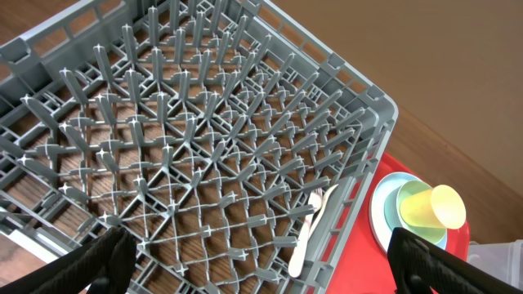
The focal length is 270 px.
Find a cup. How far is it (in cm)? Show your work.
Pixel: (433, 207)
Edges: (432, 188), (432, 227)
Span in pixels = 227 - 188 = 39 px
Real span ≈ 6.9 cm
Depth = focal length × real span / span in pixels = 270 × 6.9 / 39 = 47.8 cm
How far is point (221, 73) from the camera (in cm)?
47.7
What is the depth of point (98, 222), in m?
0.357
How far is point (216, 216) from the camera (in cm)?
41.4
